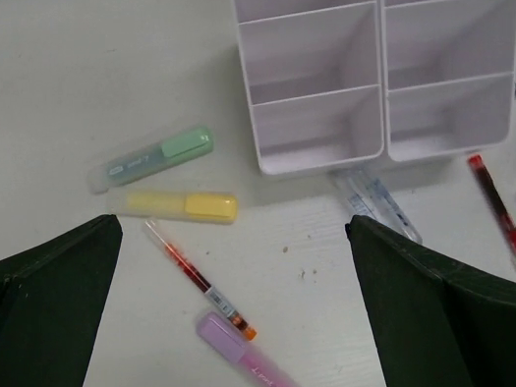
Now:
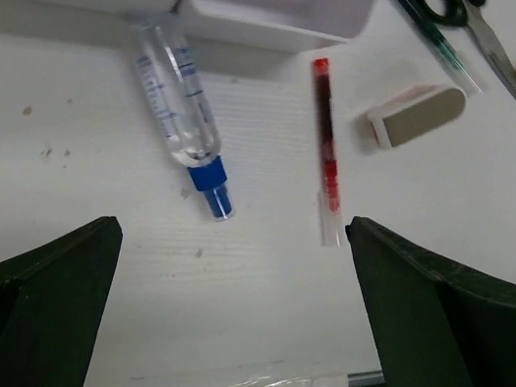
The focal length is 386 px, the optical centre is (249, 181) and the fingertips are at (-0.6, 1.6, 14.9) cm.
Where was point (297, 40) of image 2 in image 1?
[456, 154]
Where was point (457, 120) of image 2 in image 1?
out of view
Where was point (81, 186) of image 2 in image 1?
[328, 293]
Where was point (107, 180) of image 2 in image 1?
[345, 285]
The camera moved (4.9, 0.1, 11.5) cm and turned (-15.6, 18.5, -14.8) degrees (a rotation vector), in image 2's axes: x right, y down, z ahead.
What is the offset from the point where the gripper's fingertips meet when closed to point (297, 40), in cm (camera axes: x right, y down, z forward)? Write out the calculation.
Match in image 1: (456, 154)
Lens distortion: small
Corrected for the turn = (456, 154) rotated by (15.6, -18.5, 14.8) degrees = (333, 89)
Shift in y = 89 − 40 = 49 px
Pixels from centre = 89 − 181 = -92 px
Depth = (focal length × move down − pixels from centre × move ahead) ÷ shift = (386 × 0.1 − (-92) × 11.5) ÷ 49 = (38.6 − (-1058)) ÷ 49 = 1096.6 ÷ 49 = 22.4 cm
Right of the camera = (x − centre x) × depth ÷ focal length = (297 − 249) × 22.4 ÷ 386 = 2.8 cm
Down from the camera = (y − centre y) × depth ÷ focal length = (40 − 181) × 22.4 ÷ 386 = -8.2 cm
Offset = (right, down, depth) − fingertips = (2.8, -8.2, 22.4) − (-0.6, 1.6, 14.9) = (3.4, -9.8, 7.5) cm
Between the fingers? no
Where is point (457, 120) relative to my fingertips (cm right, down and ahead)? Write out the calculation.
Match in image 1: out of view, so can't triangulate
Estimated depth ≈ 31.7 cm
Right of the camera ≈ 17.3 cm
Down from the camera ≈ -5.1 cm
Offset = (right, down, depth) − fingertips = (17.3, -5.1, 31.7) − (-0.6, 1.6, 14.9) = (17.9, -6.7, 16.8) cm
Between the fingers? no
